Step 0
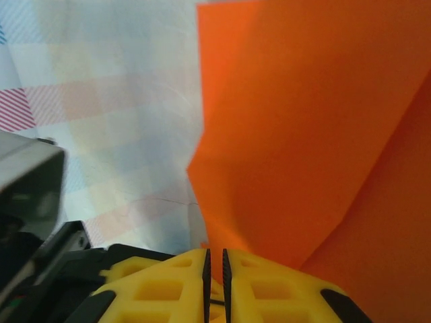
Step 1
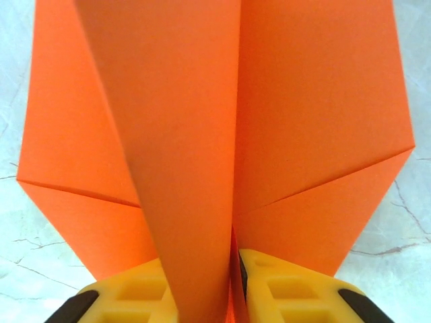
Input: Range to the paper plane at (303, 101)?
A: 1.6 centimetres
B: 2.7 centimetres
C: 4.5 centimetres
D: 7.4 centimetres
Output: D: 7.4 centimetres
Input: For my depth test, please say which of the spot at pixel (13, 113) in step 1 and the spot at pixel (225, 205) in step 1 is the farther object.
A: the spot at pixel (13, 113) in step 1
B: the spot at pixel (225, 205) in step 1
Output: A: the spot at pixel (13, 113) in step 1
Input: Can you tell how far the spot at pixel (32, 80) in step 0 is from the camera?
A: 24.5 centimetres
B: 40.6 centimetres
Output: B: 40.6 centimetres
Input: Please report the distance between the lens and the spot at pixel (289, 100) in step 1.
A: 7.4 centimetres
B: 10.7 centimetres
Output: A: 7.4 centimetres
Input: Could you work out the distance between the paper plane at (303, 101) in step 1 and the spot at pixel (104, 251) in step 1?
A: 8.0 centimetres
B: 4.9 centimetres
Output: A: 8.0 centimetres
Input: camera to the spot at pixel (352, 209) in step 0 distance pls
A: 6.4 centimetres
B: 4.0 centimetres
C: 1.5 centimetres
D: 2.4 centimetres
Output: A: 6.4 centimetres
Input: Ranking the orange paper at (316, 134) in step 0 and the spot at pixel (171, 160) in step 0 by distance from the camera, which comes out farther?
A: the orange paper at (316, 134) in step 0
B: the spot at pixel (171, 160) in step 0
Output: B: the spot at pixel (171, 160) in step 0
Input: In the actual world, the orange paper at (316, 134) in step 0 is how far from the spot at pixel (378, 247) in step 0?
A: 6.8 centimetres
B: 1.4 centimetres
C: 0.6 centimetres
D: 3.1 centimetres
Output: D: 3.1 centimetres
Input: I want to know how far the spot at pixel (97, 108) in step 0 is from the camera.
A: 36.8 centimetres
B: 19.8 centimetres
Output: B: 19.8 centimetres
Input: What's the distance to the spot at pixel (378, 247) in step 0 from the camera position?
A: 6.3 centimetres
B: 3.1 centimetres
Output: A: 6.3 centimetres
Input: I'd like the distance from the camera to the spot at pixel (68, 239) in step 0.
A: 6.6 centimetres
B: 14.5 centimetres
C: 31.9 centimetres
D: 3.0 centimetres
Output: B: 14.5 centimetres
